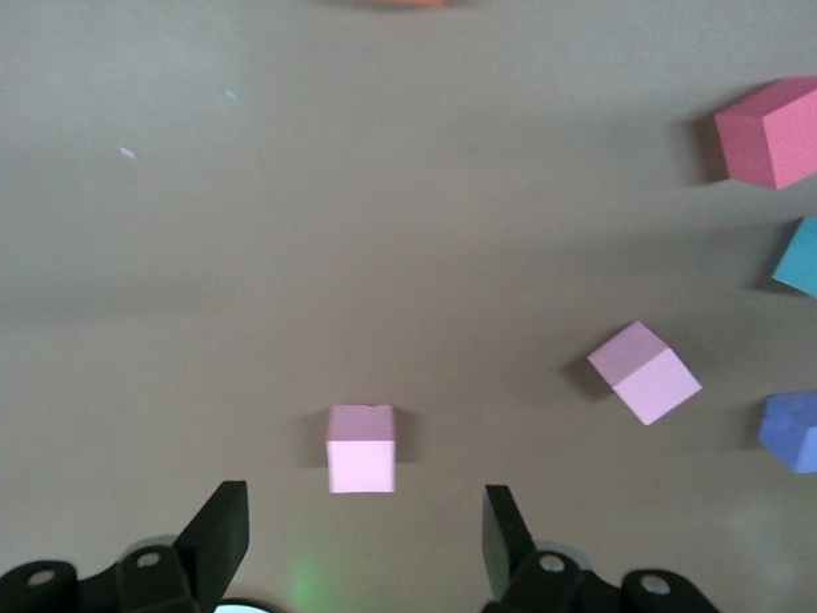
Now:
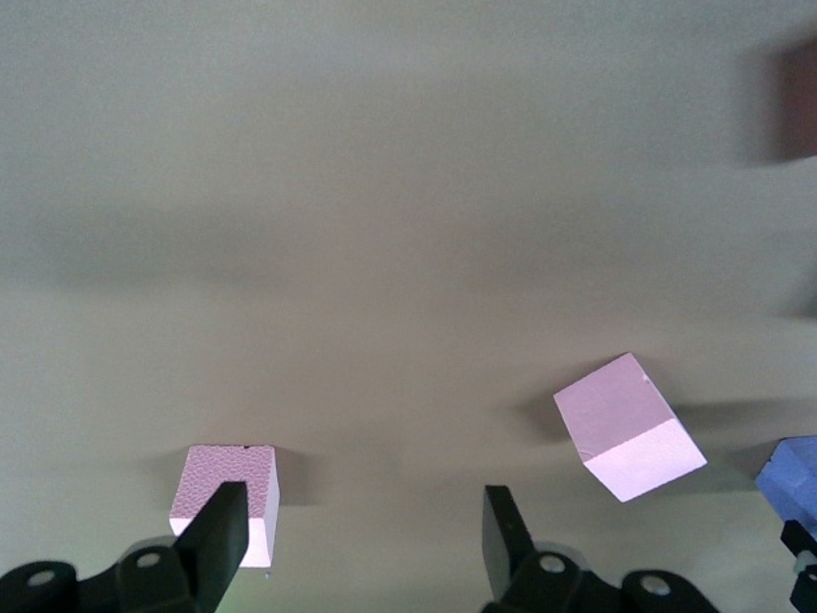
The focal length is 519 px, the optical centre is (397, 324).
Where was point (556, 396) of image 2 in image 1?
[590, 355]
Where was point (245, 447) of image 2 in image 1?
[371, 405]
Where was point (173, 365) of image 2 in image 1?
[333, 337]
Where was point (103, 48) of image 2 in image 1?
[327, 140]
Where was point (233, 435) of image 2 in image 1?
[361, 397]
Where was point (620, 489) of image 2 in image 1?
[641, 410]
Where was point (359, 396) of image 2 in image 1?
[453, 360]
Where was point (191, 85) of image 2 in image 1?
[369, 157]
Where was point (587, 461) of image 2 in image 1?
[615, 388]
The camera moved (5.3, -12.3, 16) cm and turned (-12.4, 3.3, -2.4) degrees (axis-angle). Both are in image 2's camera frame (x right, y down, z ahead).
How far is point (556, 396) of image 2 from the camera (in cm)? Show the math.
Match in image 1: (590, 355)
Lens distortion: small
Corrected for the turn = (590, 355) rotated by (12.4, -3.3, 2.4) degrees = (559, 250)
Shift in y = 250 - 396 = -146 px
Pixels from centre = 250 - 324 = -74 px
Depth = (focal length · move down - pixels from centre · move ahead) / shift = (519 · (-12.3) - (-74) · 16) / (-146) = (-6383.7 - (-1184)) / (-146) = -5199.7 / (-146) = 35.6 cm
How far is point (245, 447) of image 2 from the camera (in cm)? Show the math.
Match in image 1: (371, 405)
Lens distortion: small
Corrected for the turn = (371, 405) rotated by (12.4, -3.3, 2.4) degrees = (340, 290)
Shift in y = 290 - 447 = -157 px
Pixels from centre = 290 - 324 = -34 px
Depth = (focal length · move down - pixels from centre · move ahead) / shift = (519 · (-12.3) - (-34) · 16) / (-157) = (-6383.7 - (-544)) / (-157) = -5839.7 / (-157) = 37.2 cm
